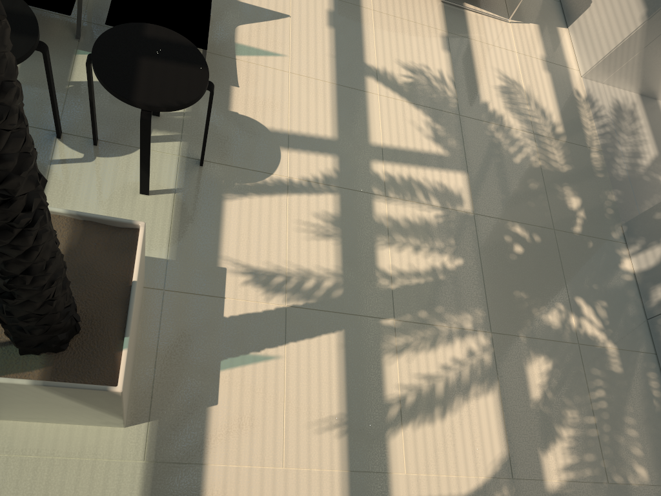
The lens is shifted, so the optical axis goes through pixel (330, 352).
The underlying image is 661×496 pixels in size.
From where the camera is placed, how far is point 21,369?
2660 mm

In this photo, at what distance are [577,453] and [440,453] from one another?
1142 mm

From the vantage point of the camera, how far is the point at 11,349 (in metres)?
2.67

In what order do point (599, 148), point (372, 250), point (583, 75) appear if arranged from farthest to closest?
point (583, 75) → point (599, 148) → point (372, 250)

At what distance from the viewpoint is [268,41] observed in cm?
491

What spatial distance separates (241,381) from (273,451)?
0.50 metres

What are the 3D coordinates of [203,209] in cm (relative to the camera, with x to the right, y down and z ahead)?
(-91, -103, 403)

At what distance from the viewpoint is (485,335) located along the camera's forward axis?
4.36 m

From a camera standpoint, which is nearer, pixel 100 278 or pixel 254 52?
pixel 100 278

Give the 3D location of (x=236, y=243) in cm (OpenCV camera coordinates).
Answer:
(-67, -78, 400)

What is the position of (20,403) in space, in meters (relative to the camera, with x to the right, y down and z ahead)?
(-1.56, 0.26, 2.84)

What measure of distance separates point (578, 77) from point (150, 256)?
16.9 ft

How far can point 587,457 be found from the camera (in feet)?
13.8

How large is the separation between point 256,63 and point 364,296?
7.49 feet

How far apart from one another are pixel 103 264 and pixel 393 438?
209 cm

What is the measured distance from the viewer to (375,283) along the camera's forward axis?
4235mm

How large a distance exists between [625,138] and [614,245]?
1.53 meters

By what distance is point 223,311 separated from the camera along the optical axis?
3.77m

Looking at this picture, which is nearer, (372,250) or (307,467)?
(307,467)

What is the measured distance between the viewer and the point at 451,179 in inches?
194

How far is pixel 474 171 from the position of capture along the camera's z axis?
5.05 m

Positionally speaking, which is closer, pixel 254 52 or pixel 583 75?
pixel 254 52

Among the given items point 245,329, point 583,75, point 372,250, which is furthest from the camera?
point 583,75
